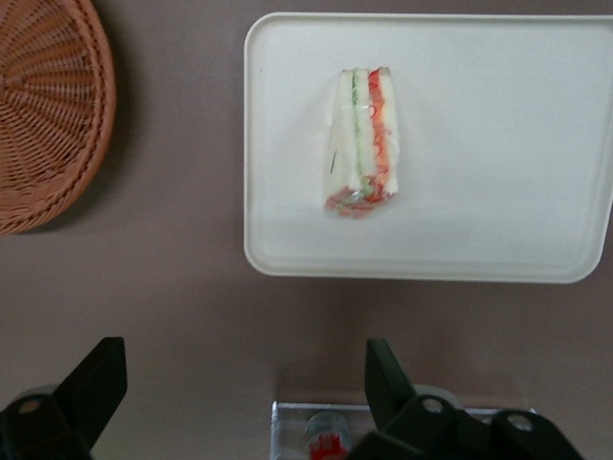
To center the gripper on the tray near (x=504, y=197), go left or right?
right

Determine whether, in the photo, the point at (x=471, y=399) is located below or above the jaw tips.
below

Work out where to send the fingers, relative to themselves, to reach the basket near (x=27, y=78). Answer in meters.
0.238 m left, 0.144 m up and 0.271 m forward

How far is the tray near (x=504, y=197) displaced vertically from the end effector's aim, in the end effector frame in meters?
0.024 m up

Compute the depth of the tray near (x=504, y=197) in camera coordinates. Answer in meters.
0.428 m

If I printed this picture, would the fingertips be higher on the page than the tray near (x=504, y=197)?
no

